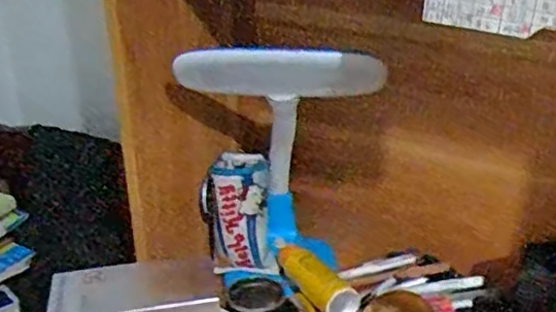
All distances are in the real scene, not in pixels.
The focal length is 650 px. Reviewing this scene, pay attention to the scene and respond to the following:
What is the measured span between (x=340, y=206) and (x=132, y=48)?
0.341m

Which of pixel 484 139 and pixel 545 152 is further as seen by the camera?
pixel 484 139

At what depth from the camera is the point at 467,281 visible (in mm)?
789

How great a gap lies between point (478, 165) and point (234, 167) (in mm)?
321

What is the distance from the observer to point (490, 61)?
805 millimetres

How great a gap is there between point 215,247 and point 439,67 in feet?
1.219

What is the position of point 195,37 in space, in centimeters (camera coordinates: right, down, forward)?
(-10.0, -14.4, 81.7)

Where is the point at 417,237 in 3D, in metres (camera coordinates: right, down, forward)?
(0.192, 0.112, 0.880)

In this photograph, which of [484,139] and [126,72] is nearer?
[126,72]

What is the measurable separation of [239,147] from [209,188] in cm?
8.9

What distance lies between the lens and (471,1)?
47.3 centimetres

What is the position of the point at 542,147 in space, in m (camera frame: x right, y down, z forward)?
(0.311, -0.010, 0.749)

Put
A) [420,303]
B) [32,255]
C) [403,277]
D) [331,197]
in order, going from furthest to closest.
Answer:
[32,255] > [331,197] > [403,277] > [420,303]

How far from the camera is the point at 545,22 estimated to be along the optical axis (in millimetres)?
446

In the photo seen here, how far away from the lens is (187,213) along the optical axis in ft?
2.796

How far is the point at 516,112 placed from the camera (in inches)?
32.16

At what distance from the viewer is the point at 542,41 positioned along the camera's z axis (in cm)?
75.1

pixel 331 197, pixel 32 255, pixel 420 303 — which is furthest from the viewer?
pixel 32 255

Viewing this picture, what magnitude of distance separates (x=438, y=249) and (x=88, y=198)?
1.797ft

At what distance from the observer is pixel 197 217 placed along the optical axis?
0.861 metres

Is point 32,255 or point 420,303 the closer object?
point 420,303

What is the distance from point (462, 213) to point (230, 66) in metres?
0.373

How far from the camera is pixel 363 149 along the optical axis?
2.837ft
